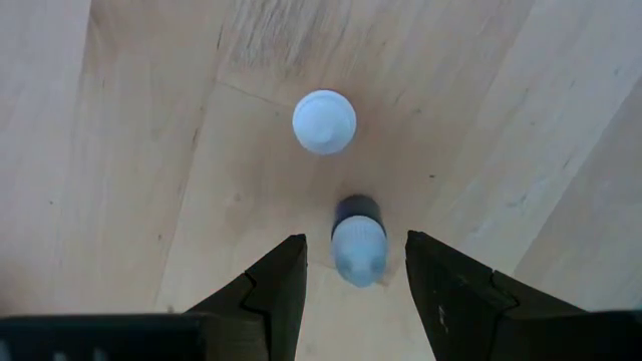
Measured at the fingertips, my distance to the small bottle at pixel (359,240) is 0.5 cm.
